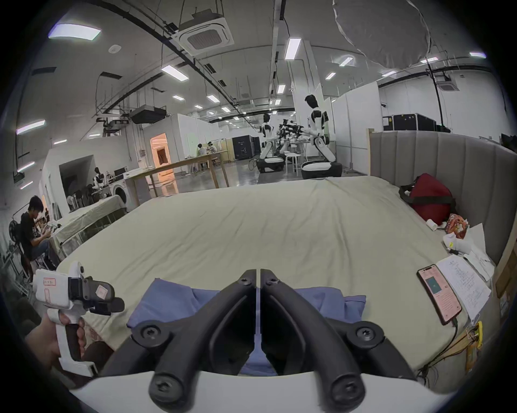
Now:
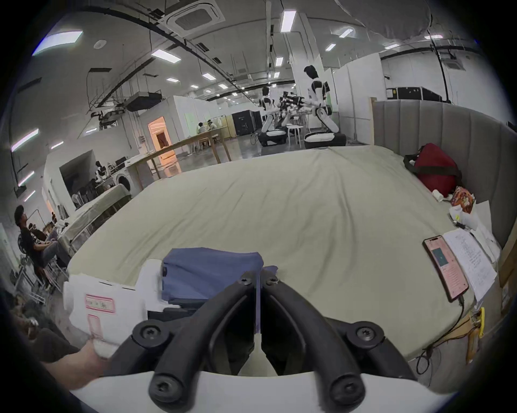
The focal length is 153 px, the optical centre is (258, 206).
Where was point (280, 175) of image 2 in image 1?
[279, 206]
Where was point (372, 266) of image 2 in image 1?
[369, 296]
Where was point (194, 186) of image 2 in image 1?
[193, 209]
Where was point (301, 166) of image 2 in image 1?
[300, 197]
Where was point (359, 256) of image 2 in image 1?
[356, 287]
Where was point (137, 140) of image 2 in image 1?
[137, 153]
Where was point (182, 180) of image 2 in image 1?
[180, 200]
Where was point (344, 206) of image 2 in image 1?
[341, 238]
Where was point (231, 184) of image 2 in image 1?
[231, 211]
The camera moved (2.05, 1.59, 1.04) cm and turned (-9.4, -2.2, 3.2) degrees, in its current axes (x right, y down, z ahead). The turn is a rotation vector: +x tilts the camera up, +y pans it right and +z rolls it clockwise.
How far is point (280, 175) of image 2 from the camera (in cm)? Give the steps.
Same point in image 1: (279, 206)
Lens distortion: small
Without the rotation = (279, 206) rotated by (9.4, 2.2, -3.2) degrees = (285, 179)
Shift in x = 285 - 280 = 5 px, too small to triangulate
Depth by eye ≈ 66.0 cm
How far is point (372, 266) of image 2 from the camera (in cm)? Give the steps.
Same point in image 1: (369, 296)
Lens distortion: too large to triangulate
Depth by eye ≈ 21.9 cm
